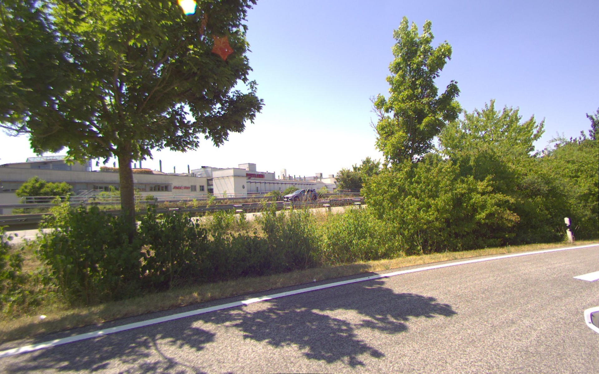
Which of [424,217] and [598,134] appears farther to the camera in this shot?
[598,134]

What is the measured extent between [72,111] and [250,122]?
292 centimetres

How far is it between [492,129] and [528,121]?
1993 millimetres

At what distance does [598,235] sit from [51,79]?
1760 cm

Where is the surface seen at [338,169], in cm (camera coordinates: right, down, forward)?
(601, -323, 5095)

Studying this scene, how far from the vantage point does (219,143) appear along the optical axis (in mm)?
6520

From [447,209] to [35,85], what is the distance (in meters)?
10.4

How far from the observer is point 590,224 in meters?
14.5

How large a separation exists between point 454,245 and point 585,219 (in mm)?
8752

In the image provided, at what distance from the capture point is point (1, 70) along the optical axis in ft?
11.3

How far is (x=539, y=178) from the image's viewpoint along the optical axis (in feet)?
40.8

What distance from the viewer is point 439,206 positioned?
955 cm

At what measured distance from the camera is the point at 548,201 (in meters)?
12.9

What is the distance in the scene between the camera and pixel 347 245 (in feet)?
28.5

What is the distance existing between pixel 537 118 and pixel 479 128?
2945 millimetres

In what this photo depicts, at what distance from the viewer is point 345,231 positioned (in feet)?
28.8

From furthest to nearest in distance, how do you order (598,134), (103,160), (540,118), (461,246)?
(598,134), (540,118), (461,246), (103,160)

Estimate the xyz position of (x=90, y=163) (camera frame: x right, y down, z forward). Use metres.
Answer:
(-3.75, -0.44, 5.46)

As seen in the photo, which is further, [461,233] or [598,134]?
[598,134]

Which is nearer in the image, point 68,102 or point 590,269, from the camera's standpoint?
point 68,102

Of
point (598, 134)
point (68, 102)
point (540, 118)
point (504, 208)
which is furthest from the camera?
point (598, 134)

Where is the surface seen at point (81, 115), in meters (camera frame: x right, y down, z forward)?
(-3.22, -1.04, 4.50)

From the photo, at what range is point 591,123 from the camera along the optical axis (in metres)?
25.4
